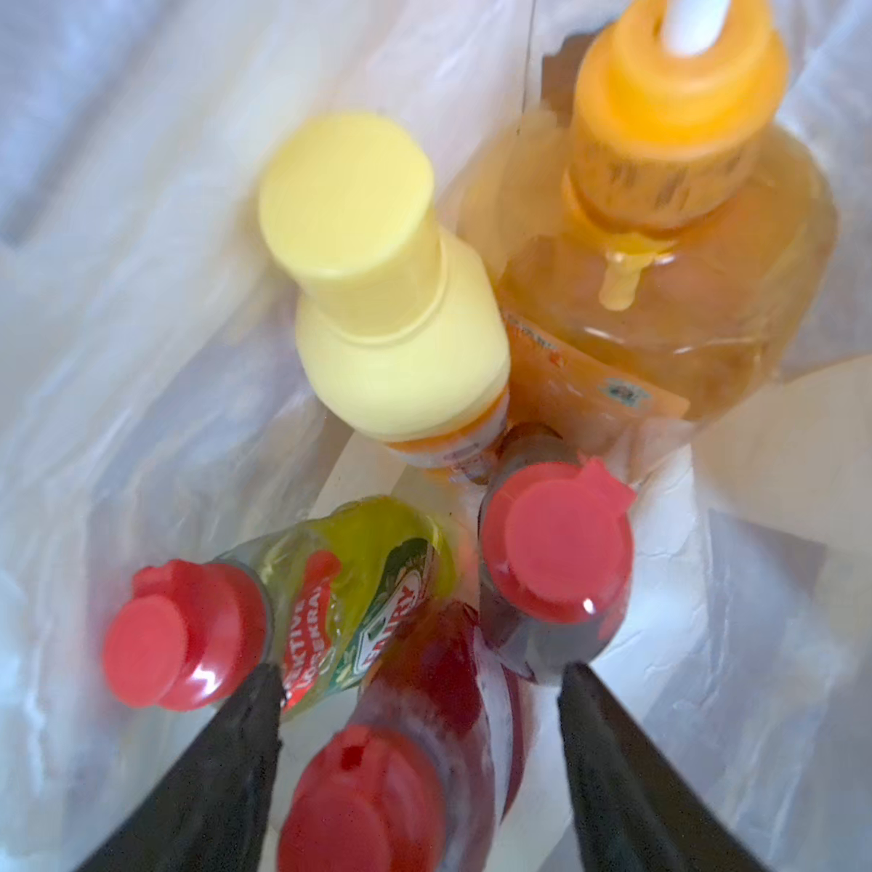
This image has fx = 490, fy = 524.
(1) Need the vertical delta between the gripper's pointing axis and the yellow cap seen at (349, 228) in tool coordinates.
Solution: 7.9 cm up relative to the gripper axis.
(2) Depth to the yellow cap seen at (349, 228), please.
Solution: Close to 7.6 cm.
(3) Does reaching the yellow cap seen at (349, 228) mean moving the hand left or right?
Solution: Confirmed: left.
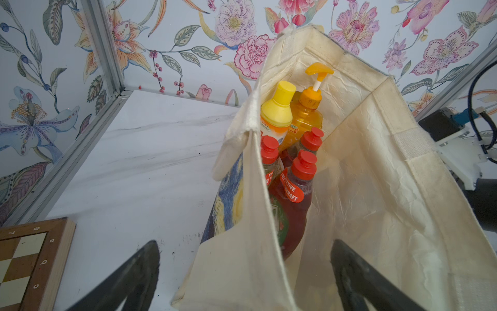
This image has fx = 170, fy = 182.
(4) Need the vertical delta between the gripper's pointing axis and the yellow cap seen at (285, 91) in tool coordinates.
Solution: 4.8 cm up relative to the gripper axis.
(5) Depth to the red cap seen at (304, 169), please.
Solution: Close to 20.9 cm.
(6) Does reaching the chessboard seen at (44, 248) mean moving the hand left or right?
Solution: Confirmed: left.
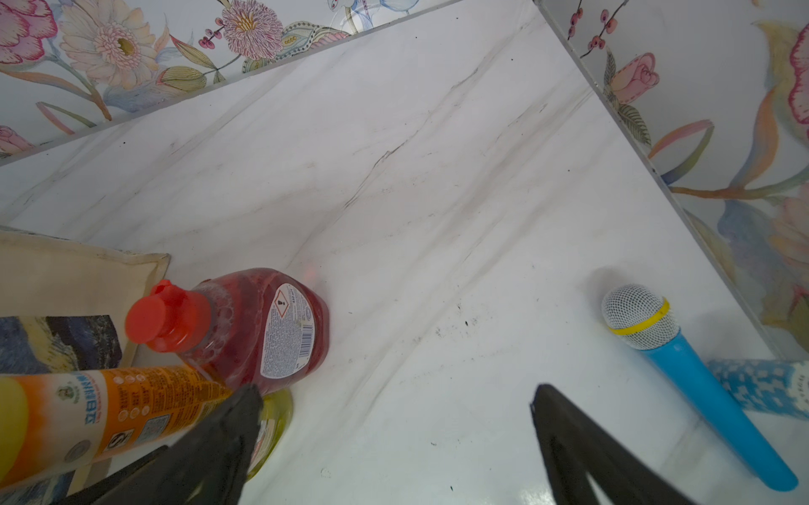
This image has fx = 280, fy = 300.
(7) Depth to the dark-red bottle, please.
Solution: Close to 17.8 cm.
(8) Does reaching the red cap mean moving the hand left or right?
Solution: Confirmed: left.
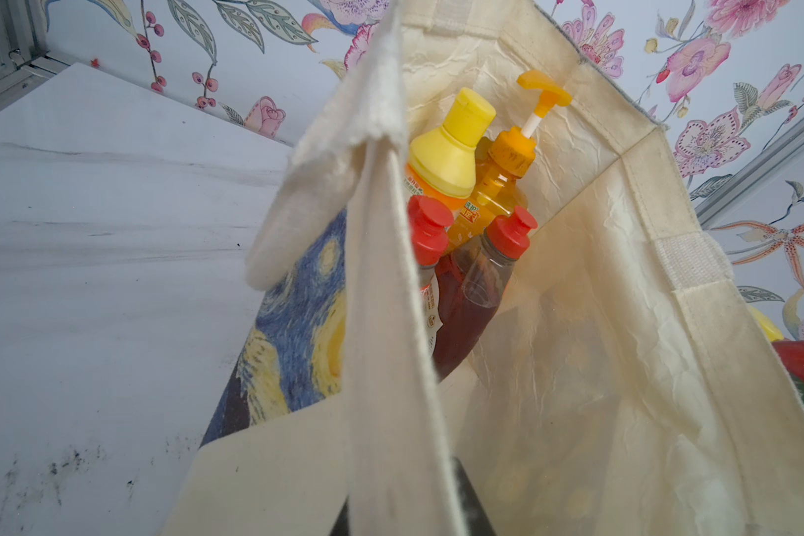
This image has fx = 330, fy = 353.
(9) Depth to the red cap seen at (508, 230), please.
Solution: Close to 21.7 cm.
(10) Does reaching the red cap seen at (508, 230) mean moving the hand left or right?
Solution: Confirmed: right.
